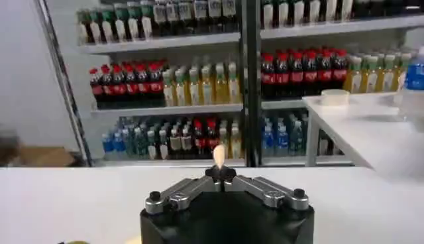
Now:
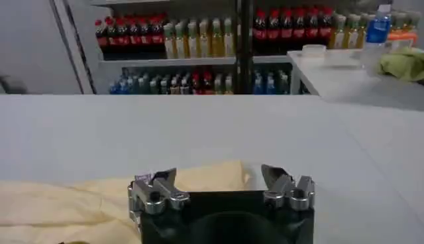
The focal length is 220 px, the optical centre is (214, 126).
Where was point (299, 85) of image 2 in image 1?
[317, 134]
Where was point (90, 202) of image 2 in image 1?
out of view
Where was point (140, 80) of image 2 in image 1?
[136, 130]
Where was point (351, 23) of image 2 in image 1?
[368, 64]
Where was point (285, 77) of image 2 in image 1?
[299, 123]
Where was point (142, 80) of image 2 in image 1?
[138, 130]
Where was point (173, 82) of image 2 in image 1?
[173, 131]
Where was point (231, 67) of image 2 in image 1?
[237, 114]
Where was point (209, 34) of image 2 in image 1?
[212, 80]
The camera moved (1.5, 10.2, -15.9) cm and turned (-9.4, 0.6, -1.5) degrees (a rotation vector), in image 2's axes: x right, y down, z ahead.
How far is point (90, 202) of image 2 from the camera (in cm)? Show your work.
In image 1: out of view, so can't triangulate
Estimated depth: about 31.0 cm
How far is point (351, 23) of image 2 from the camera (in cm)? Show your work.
In image 1: (368, 64)
Lens distortion: small
Without the rotation = (368, 64) rotated by (9.4, -0.6, 1.5) degrees = (376, 28)
Disparity in x = 376 - 351 = 25 px
Pixels from centre = 376 - 214 = 162 px
Depth = (focal length * move right - pixels from centre * move ahead) / disparity = (220 * 1.5 - 162 * (-15.9)) / 25 = (330 - (-2575.8)) / 25 = 2905.8 / 25 = 116.2 cm
